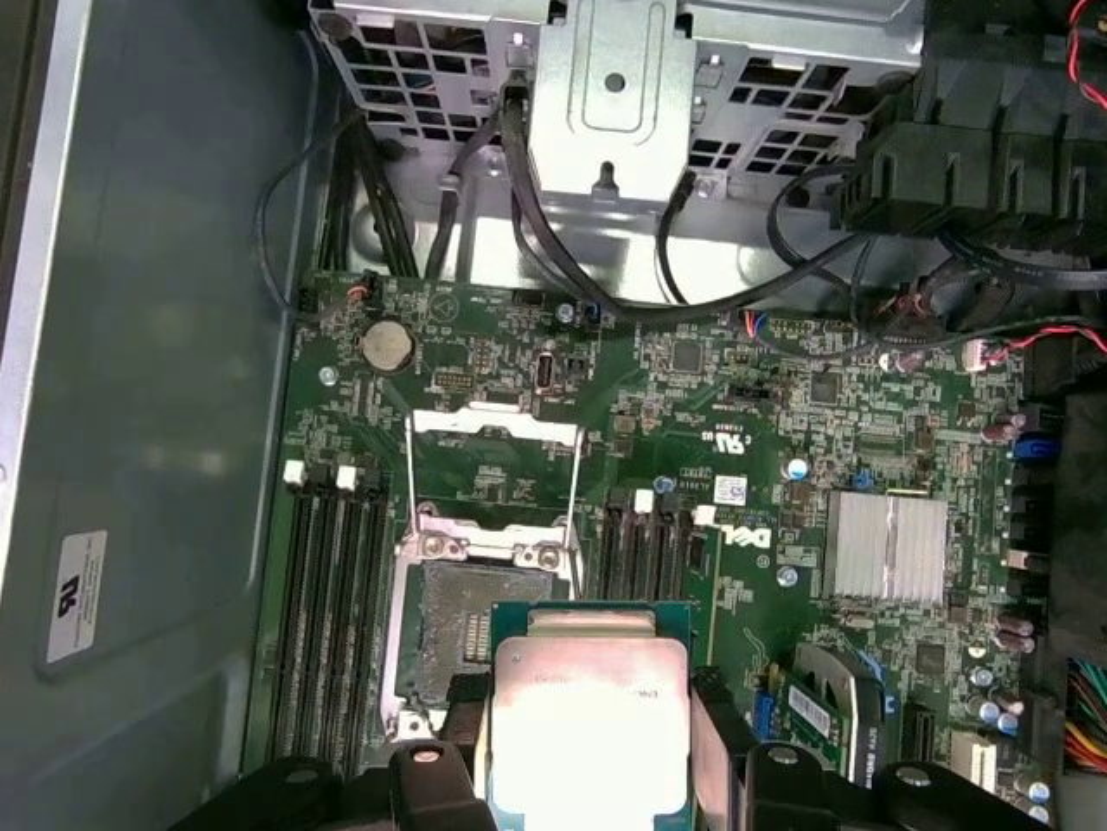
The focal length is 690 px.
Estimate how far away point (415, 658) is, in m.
0.273
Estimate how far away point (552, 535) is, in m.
0.274
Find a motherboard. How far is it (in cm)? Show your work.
Pixel: (493, 445)
Edge pixels: (273, 519), (1007, 549)
Size in the image = √((1007 − 273)² + (549 − 519)²) = 735 px
Physical size ≈ 30.1 cm
Distance = focal length × physical size / size in the image = 690 × 30.1 / 735 = 28.3 cm
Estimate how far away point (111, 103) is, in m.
0.148
